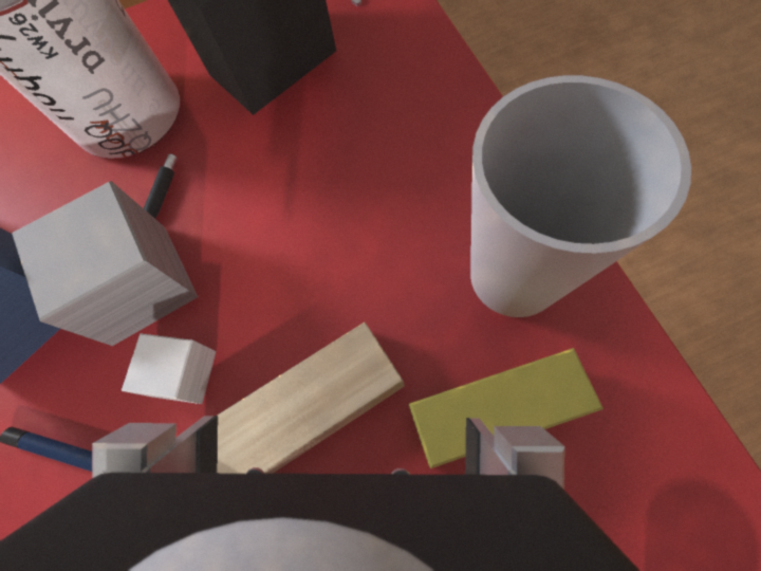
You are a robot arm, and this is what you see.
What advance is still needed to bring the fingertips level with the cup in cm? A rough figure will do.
4 cm
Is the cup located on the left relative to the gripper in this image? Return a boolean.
false
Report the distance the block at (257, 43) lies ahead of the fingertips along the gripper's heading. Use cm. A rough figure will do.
11 cm
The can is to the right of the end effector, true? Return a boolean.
false
